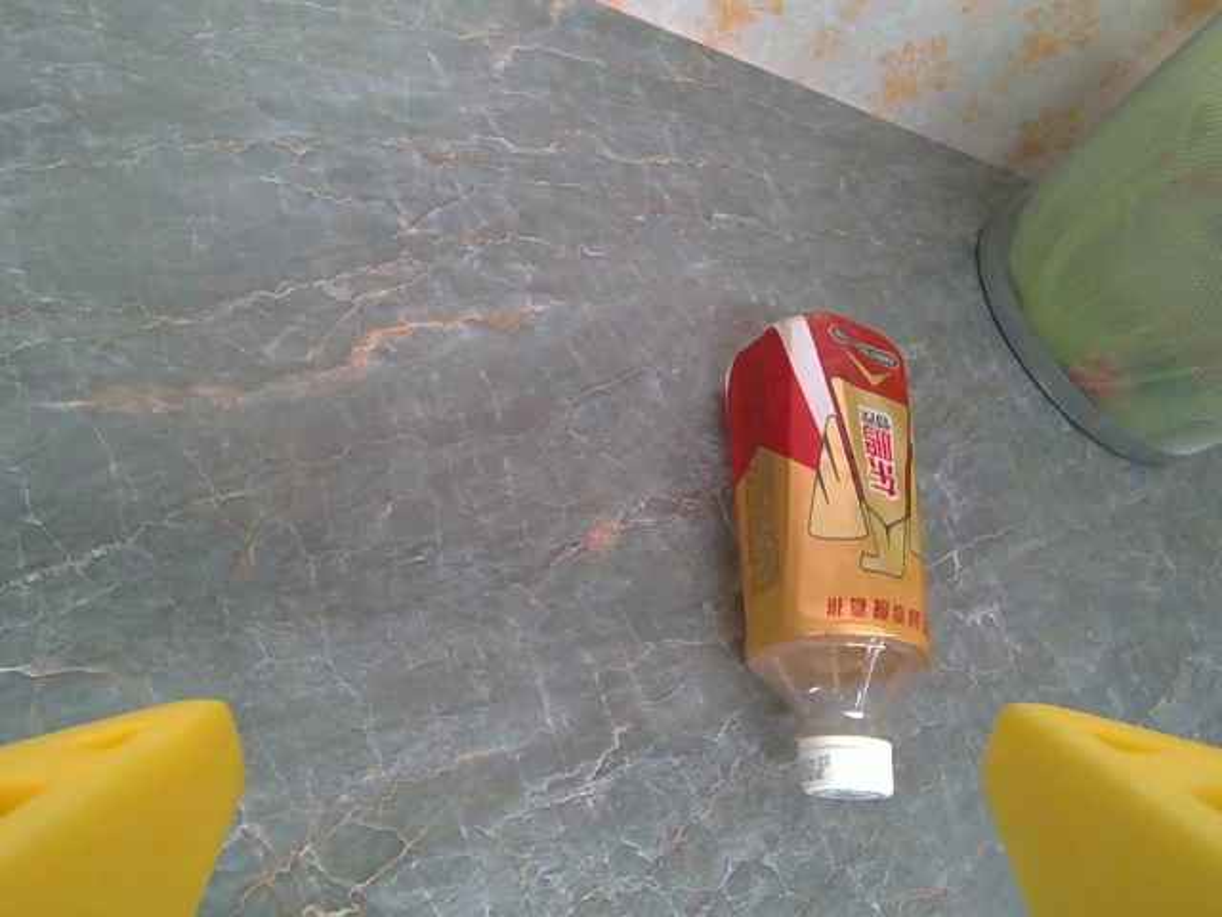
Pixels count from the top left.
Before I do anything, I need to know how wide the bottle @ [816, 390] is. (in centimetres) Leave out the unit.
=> 6.4
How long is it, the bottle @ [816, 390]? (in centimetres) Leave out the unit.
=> 18.0
